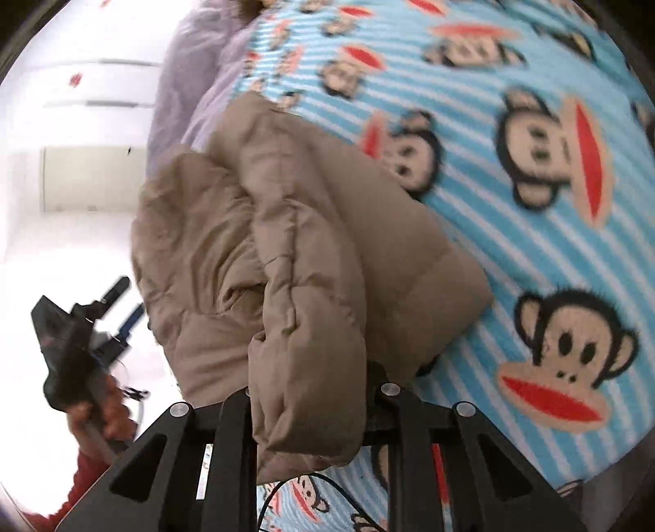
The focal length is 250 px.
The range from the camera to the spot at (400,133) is 6.6 in.
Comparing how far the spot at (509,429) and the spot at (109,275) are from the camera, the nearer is the spot at (509,429).
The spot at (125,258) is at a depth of 70.8 in.
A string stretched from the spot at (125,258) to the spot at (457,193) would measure 99.1 in.
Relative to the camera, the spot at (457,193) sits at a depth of 5.4 in.
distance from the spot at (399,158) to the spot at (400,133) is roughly 0.9 in
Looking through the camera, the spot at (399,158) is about 6.6 in away.
